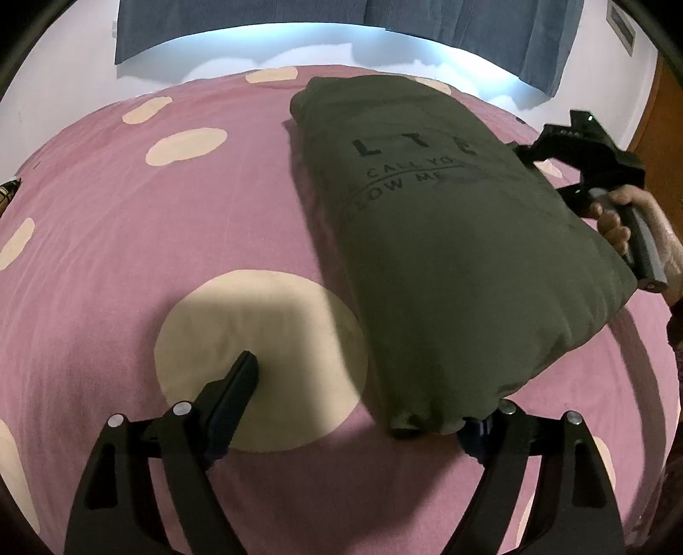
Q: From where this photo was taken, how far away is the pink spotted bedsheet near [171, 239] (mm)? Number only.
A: 153
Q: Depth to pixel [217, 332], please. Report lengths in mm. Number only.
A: 125
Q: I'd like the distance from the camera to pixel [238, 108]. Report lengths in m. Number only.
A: 0.294
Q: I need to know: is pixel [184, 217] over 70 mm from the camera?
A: yes
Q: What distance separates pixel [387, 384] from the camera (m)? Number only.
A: 0.099
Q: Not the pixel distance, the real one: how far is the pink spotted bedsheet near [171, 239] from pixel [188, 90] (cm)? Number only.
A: 47.0
